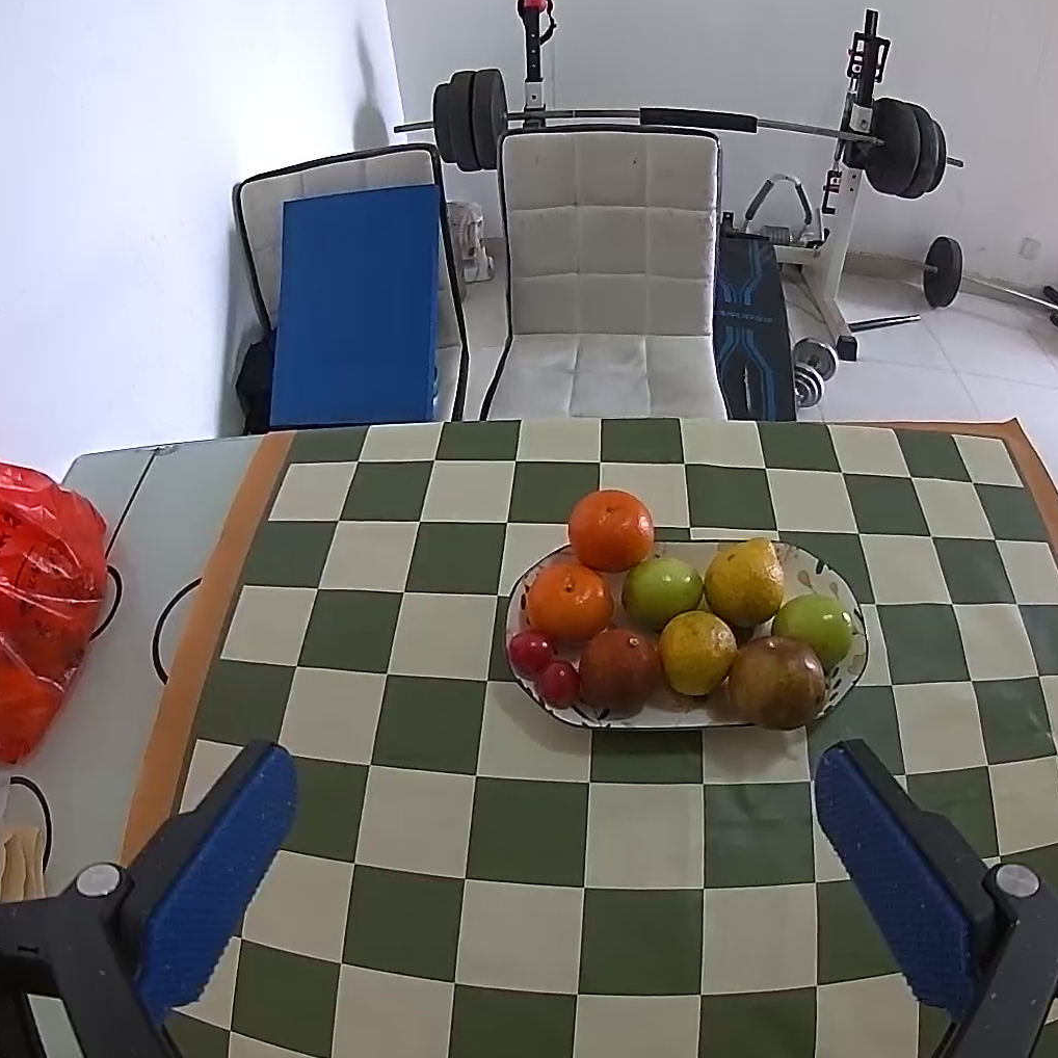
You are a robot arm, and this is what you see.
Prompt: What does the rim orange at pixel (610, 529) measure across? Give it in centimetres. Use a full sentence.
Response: Edge to edge, the rim orange at pixel (610, 529) spans 6.3 centimetres.

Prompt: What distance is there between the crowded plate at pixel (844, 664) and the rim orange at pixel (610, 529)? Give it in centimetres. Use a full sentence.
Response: Between the crowded plate at pixel (844, 664) and the rim orange at pixel (610, 529), the distance is 20.4 centimetres.

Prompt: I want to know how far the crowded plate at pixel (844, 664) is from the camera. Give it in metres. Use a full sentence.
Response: In this image, the depth of the crowded plate at pixel (844, 664) is roughly 0.438 metres.

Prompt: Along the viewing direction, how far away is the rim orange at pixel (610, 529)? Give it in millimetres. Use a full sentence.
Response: The estimated depth of the rim orange at pixel (610, 529) from the camera is 454 millimetres.

